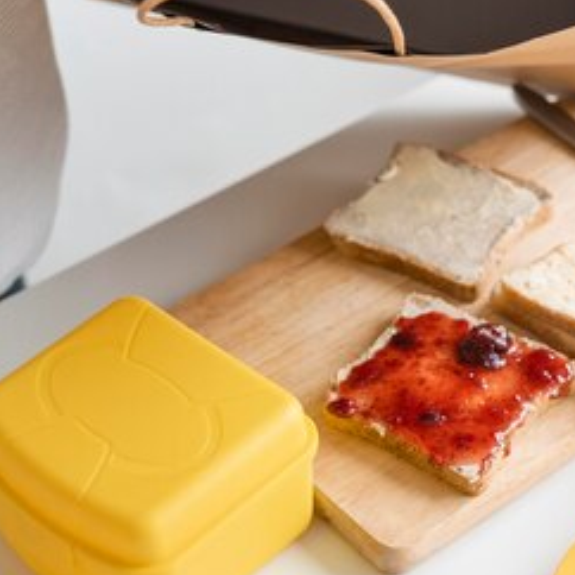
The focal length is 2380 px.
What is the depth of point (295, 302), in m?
1.20
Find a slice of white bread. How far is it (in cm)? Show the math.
Pixel: (438, 219)
Edges: (326, 222), (547, 215)
Span in pixels = √((547 − 326)² + (222 − 215)²) = 221 px
Real span ≈ 11.4 cm
Distance from the camera = focal length × real span ÷ span in pixels = 2380 × 11.4 ÷ 221 = 122.8 cm
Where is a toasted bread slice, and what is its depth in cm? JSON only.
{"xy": [447, 390], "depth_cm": 111.2}
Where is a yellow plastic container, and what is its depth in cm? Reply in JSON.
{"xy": [141, 469], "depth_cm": 102.1}
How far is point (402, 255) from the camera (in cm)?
120.3
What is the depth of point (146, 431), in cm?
103.8
